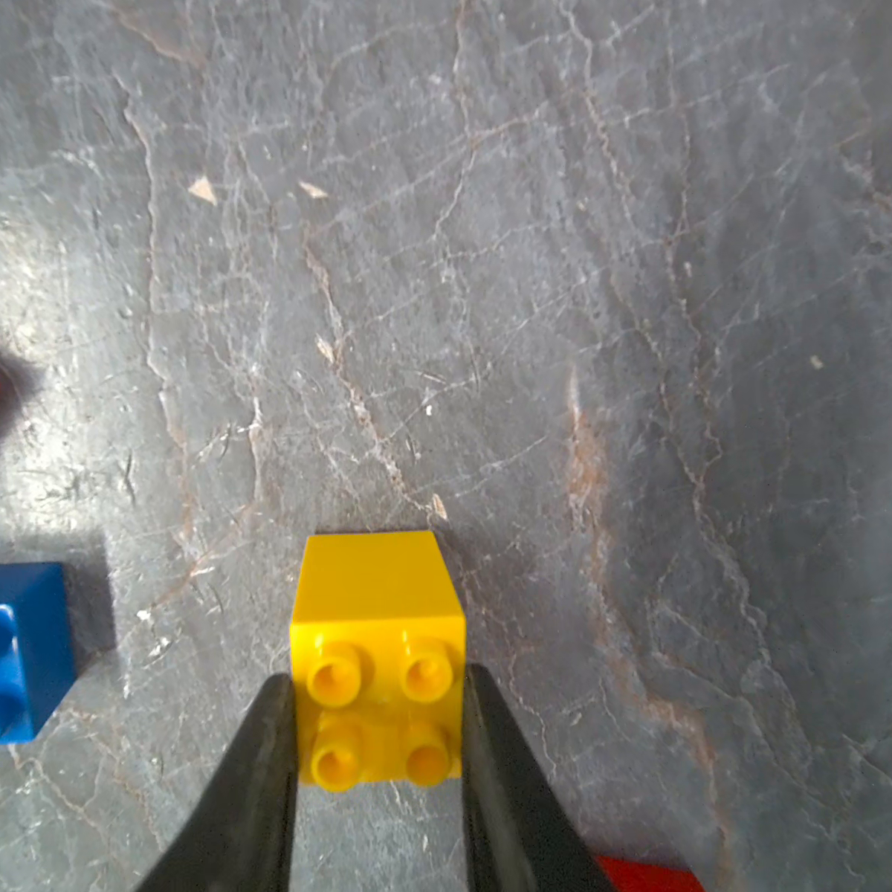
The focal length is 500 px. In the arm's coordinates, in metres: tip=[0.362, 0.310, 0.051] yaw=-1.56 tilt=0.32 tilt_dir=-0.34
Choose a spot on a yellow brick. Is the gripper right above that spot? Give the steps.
Yellow brick: at (376, 629)
Spot straight below the gripper: (376, 717)
Error right in the image ~ -0.001 m
Error up in the image ~ 0.019 m
Image right, in the arm's axes = (cos(yaw), sin(yaw)) = (cos(-1.56), sin(-1.56)) = (0.011, -1.000)
Image up, in the arm's axes = (-sin(yaw), cos(yaw)) = (1.000, 0.011)
Move = error right * image right + error up * image up = -0.001 * (0.011, -1.000) + 0.019 * (1.000, 0.011) = (0.019, 0.001) m
Goal = tip + move = (0.362, 0.310) + (0.019, 0.001) = (0.381, 0.311) m
Length of the move = sqrt(0.019**2 + 0.001**2) = 0.019 m
Lined up (within 0.02 m)? 0.019 < 0.02, so yes
